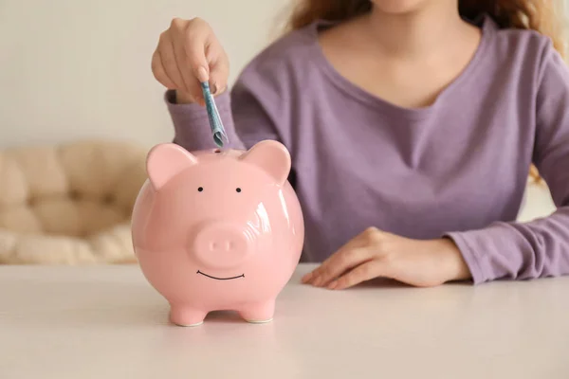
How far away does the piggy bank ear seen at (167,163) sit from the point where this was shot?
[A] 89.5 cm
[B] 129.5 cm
[A] 89.5 cm

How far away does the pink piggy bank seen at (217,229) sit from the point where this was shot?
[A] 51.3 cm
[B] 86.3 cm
[B] 86.3 cm

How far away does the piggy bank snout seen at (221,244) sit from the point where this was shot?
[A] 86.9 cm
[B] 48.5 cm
[A] 86.9 cm

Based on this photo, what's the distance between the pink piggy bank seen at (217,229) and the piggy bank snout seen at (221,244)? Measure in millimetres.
16 mm

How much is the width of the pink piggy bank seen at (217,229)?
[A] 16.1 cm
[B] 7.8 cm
[A] 16.1 cm

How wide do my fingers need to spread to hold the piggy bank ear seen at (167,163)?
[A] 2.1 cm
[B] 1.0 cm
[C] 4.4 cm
[C] 4.4 cm

